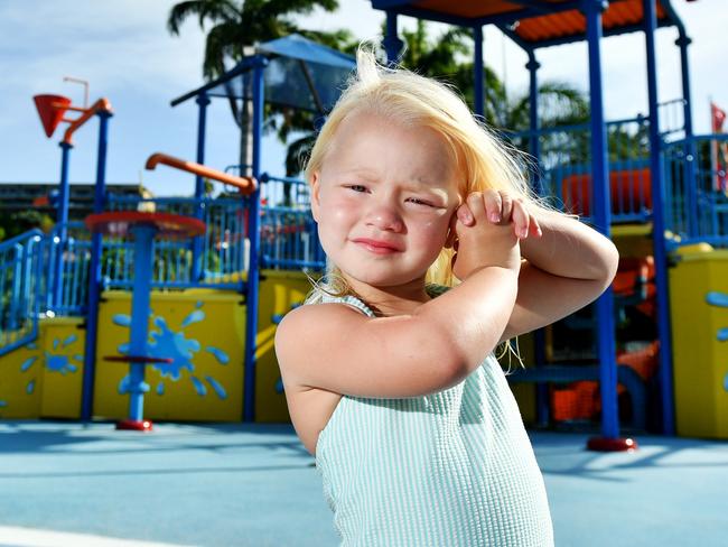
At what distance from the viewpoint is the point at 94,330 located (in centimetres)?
921

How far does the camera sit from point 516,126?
875 inches

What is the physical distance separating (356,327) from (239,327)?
8.35m

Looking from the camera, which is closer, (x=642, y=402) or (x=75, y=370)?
(x=642, y=402)

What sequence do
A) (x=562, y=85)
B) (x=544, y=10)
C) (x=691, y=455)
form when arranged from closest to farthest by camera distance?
(x=691, y=455) → (x=544, y=10) → (x=562, y=85)

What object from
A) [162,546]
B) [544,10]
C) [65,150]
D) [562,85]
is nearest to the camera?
[162,546]

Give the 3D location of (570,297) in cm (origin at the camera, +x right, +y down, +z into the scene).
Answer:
(31, 4, 115)

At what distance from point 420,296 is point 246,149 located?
75.8 ft

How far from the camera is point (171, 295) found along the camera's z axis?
9.23 metres

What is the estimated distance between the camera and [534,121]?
9586 mm

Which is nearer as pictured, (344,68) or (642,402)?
(642,402)

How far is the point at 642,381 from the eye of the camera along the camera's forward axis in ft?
26.0

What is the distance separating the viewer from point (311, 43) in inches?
417

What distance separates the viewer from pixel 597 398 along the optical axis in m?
9.52

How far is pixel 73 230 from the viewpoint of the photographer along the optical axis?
36.5 feet

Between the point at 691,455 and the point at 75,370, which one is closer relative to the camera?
the point at 691,455

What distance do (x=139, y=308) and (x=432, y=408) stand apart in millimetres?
6828

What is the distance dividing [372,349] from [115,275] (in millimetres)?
9229

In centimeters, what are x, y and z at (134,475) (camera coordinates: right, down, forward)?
(-136, 120, 447)

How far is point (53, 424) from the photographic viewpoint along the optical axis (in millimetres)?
8297

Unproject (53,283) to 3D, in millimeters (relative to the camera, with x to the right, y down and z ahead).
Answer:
(-3983, 122, 9664)

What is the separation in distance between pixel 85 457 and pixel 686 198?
20.0ft

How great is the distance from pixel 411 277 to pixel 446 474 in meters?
0.26
